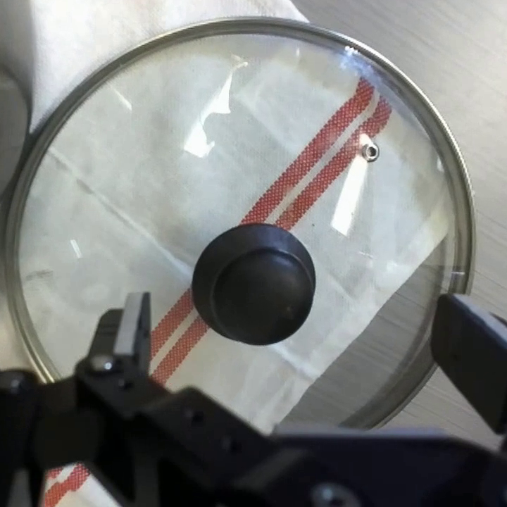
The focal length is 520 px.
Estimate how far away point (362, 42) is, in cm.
25.8
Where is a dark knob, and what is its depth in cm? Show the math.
Location: (252, 279)
Endpoints: (192, 284), (315, 284)
Size in the image = 315 - 192 = 123 px
Physical size ≈ 5.5 cm
Depth = focal length × physical size / size in the image = 520 × 5.5 / 123 = 23.3 cm
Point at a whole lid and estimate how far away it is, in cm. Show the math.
Location: (249, 124)
Endpoints: (26, 166), (472, 268)
Size in the image = √((472 - 26)² + (268 - 166)²) = 458 px
Physical size ≈ 24.4 cm
Depth = focal length × physical size / size in the image = 520 × 24.4 / 458 = 27.7 cm
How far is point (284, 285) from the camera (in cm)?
22.2
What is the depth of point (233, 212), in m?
0.275
